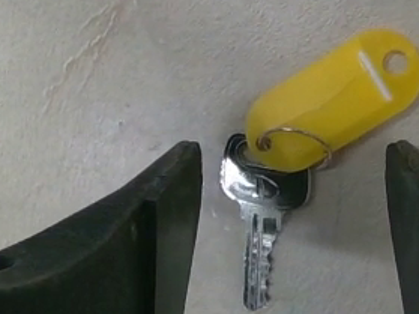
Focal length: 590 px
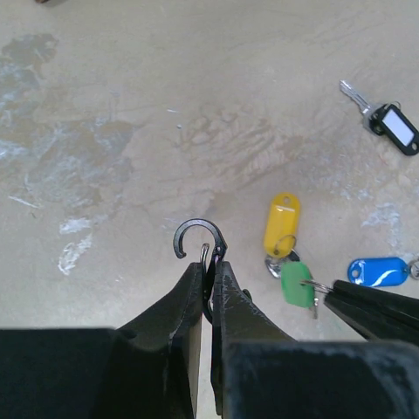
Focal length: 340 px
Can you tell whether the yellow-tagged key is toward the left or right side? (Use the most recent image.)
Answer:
Right
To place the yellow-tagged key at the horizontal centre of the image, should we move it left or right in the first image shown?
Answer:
Left
